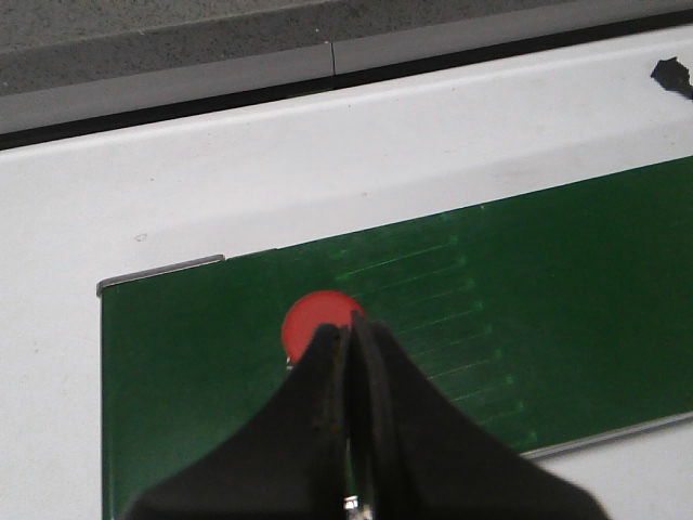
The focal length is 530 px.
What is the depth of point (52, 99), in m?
0.44
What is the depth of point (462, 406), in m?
0.28
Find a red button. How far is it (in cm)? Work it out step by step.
Location: (318, 308)
Edge pixels: (282, 341), (347, 296)
Span in pixels = sqrt((347 - 282)**2 + (341 - 296)**2) = 79 px
True span ~ 4.4 cm
Depth = focal length * true span / span in pixels = 530 * 4.4 / 79 = 29.5 cm
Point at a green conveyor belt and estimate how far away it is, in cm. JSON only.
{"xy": [539, 303], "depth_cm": 30.9}
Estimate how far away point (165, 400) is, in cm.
29.3
